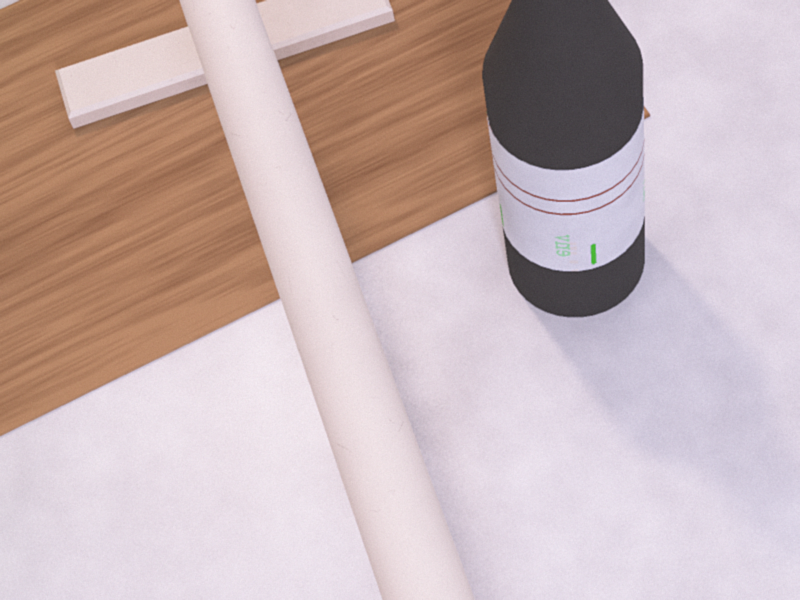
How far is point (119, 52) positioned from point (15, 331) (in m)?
0.147

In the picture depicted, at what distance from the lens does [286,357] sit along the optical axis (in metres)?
0.799

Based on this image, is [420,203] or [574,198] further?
[420,203]

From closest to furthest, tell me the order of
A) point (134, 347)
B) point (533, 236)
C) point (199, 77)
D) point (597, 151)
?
point (597, 151)
point (533, 236)
point (134, 347)
point (199, 77)

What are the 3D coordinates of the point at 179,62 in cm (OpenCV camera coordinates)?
(-10.4, -11.2, 86.8)

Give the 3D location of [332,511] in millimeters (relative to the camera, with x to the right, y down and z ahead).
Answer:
(-28, 87, 761)

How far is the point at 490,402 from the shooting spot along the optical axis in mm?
777

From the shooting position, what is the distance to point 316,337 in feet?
1.662

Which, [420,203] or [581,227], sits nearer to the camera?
[581,227]

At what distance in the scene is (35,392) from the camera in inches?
31.62

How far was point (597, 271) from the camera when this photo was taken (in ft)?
2.494

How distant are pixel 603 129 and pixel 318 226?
0.184 meters

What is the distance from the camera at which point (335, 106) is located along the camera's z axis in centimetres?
85.9

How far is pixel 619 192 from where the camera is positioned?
718 mm

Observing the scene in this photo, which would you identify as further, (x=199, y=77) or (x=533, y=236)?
(x=199, y=77)

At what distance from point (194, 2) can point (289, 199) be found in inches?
3.26

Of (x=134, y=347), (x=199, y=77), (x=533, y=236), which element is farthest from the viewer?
(x=199, y=77)

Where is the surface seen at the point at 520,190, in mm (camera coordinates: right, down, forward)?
(47, -43, 717)

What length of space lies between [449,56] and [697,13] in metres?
0.118

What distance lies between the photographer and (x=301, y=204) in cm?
52.7

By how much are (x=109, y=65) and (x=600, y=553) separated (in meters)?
0.332

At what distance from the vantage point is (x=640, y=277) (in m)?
0.796

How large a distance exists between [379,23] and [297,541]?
0.856ft
